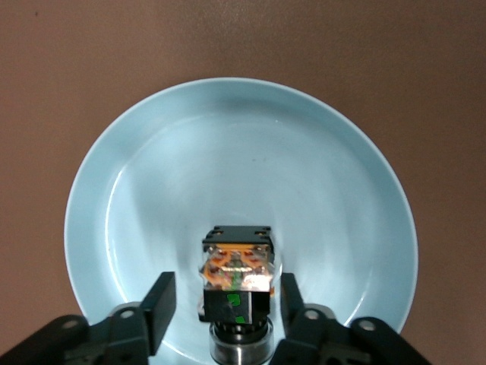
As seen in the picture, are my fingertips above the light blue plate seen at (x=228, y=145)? No.
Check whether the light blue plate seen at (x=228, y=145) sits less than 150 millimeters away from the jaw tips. Yes
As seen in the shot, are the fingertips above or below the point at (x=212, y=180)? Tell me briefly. In the shot, the fingertips are below the point at (x=212, y=180).
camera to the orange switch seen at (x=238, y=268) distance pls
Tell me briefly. Roughly 140 millimeters.
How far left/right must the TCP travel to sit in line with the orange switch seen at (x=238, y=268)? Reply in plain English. For the orange switch seen at (x=238, y=268): 7 millimeters to the right.
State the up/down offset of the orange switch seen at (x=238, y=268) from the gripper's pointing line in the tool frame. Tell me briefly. Nudge it 25 millimeters up.
